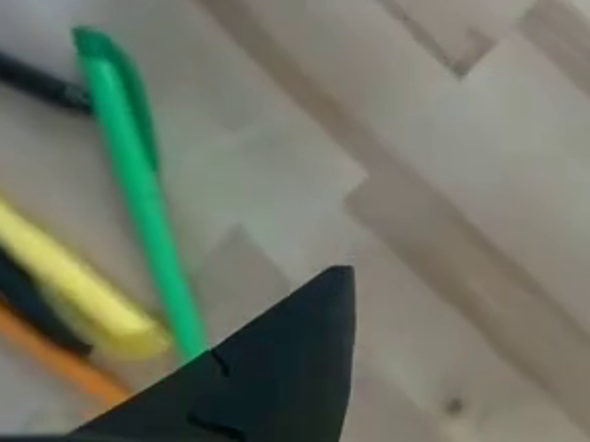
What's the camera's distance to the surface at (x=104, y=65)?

Approximately 23.7cm.

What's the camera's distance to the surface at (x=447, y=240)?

Approximately 21.1cm.

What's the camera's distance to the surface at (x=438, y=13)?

Approximately 21.1cm.

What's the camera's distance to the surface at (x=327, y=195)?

Approximately 22.2cm.

